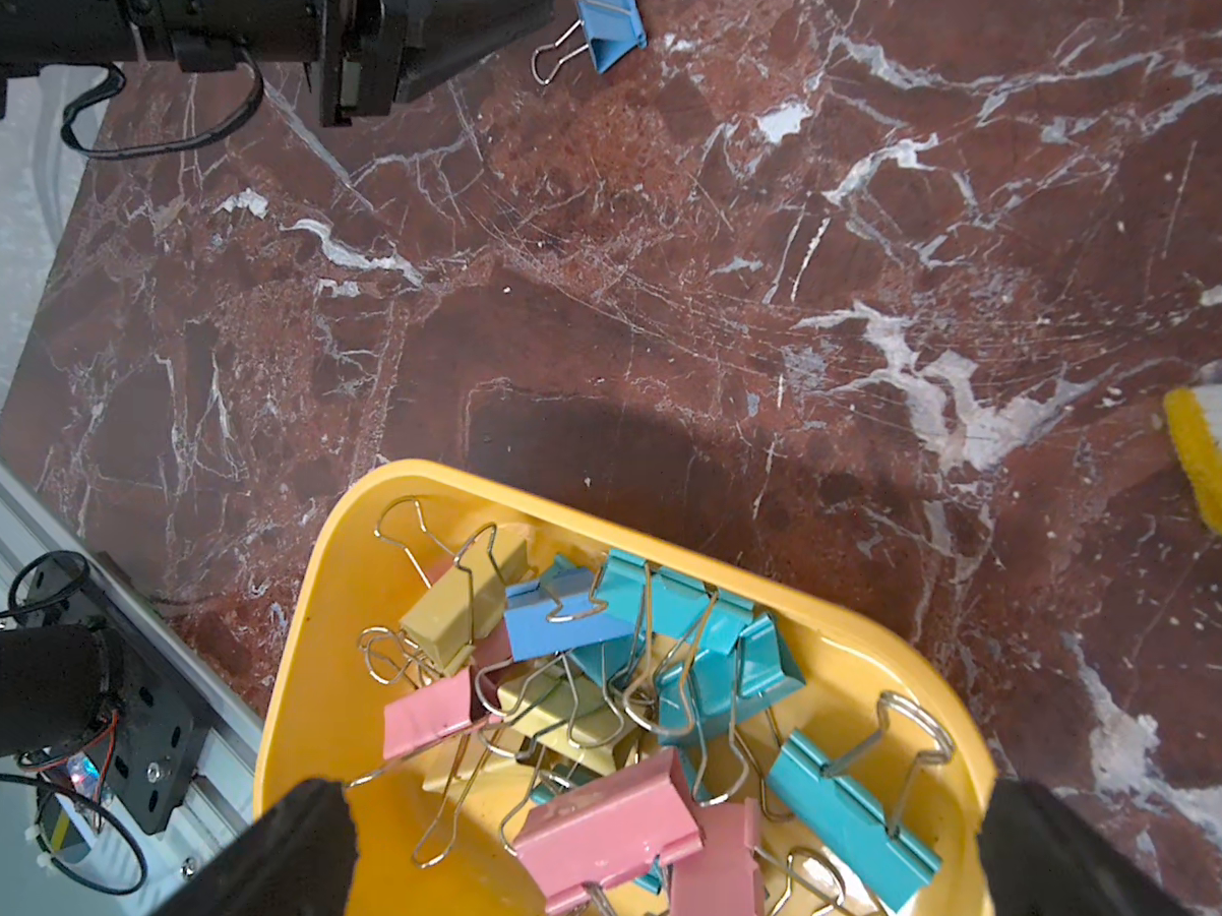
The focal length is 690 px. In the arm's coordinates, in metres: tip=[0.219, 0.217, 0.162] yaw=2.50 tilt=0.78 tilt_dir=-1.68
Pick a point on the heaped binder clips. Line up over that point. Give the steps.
Heaped binder clips: pixel (628, 731)
Where the gripper would land: (872, 660)
Offset right in the picture ≈ -0.082 m
Offset up in the picture ≈ -0.026 m
Picture right, in the arm's axes = (cos(yaw), sin(yaw)) = (cos(2.50), sin(2.50)) = (-0.801, 0.598)
Picture up, in the arm's axes = (-sin(yaw), cos(yaw)) = (-0.598, -0.801)
Move = offset right · picture right + offset up · picture up = -0.082 · (-0.801, 0.598) + (-0.026) · (-0.598, -0.801) = (0.081, -0.028) m
Target = tip + move = (0.219, 0.217) + (0.081, -0.028) = (0.300, 0.189) m
Length of the move = √(0.081² + (-0.028)²) = 0.086 m
Lined up before the move (within 0.02 m)? 0.086 ≥ 0.02, so no
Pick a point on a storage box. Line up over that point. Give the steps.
Storage box: pixel (289, 711)
Where the gripper would land: (872, 660)
Offset right in the picture ≈ -0.208 m
Offset up in the picture ≈ -0.024 m
Picture right, in the arm's axes = (cos(yaw), sin(yaw)) = (cos(2.50), sin(2.50)) = (-0.801, 0.598)
Picture up, in the arm's axes = (-sin(yaw), cos(yaw)) = (-0.598, -0.801)
Move = offset right · picture right + offset up · picture up = -0.208 · (-0.801, 0.598) + (-0.024) · (-0.598, -0.801) = (0.181, -0.105) m
Target = tip + move = (0.219, 0.217) + (0.181, -0.105) = (0.400, 0.112) m
Length of the move = √(0.181² + (-0.105)²) = 0.209 m
Lined up before the move (within 0.02 m)? 0.209 ≥ 0.02, so no
